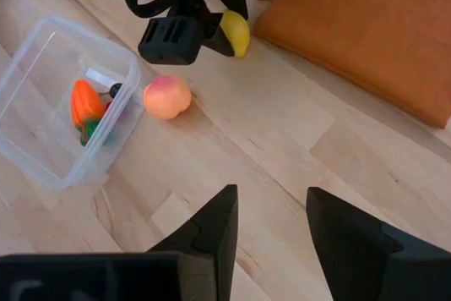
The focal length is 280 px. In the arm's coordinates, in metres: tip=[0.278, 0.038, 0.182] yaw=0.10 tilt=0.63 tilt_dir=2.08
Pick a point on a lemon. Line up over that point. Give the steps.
Lemon: at (236, 32)
Spot straight below the gripper: (305, 206)
Gap right in the picture ≈ -0.063 m
Gap up in the picture ≈ 0.191 m
Picture right, in the arm's axes = (cos(yaw), sin(yaw)) = (cos(0.10), sin(0.10)) = (0.995, 0.100)
Picture up, in the arm's axes = (-sin(yaw), cos(yaw)) = (-0.100, 0.995)
Move = gap right × picture right + gap up × picture up = -0.063 × (0.995, 0.100) + 0.191 × (-0.100, 0.995) = (-0.082, 0.184) m
Target = tip + move = (0.278, 0.038) + (-0.082, 0.184) = (0.196, 0.222) m
Distance to move = √((-0.082)² + 0.184²) = 0.201 m
Lined up before the move (within 0.02 m)? 0.201 ≥ 0.02, so no
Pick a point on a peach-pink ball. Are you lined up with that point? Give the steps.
Peach-pink ball: at (167, 96)
Spot straight below the gripper: (305, 206)
Gap right in the picture ≈ -0.139 m
Gap up in the picture ≈ 0.117 m
Picture right, in the arm's axes = (cos(yaw), sin(yaw)) = (cos(0.10), sin(0.10)) = (0.995, 0.100)
Picture up, in the arm's axes = (-sin(yaw), cos(yaw)) = (-0.100, 0.995)
Move = gap right × picture right + gap up × picture up = -0.139 × (0.995, 0.100) + 0.117 × (-0.100, 0.995) = (-0.150, 0.103) m
Target = tip + move = (0.278, 0.038) + (-0.150, 0.103) = (0.128, 0.141) m
Distance to move = √((-0.150)² + 0.103²) = 0.182 m
Lined up (within 0.02 m)? 0.182 ≥ 0.02, so no
